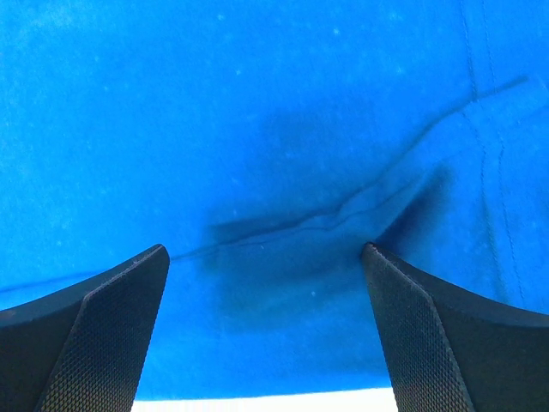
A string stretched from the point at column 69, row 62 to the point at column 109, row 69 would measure 23 mm.
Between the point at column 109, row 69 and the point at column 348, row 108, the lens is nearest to the point at column 348, row 108.
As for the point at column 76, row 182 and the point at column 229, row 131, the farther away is the point at column 76, row 182.
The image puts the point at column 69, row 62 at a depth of 165 mm.
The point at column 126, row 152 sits 171 mm from the camera.
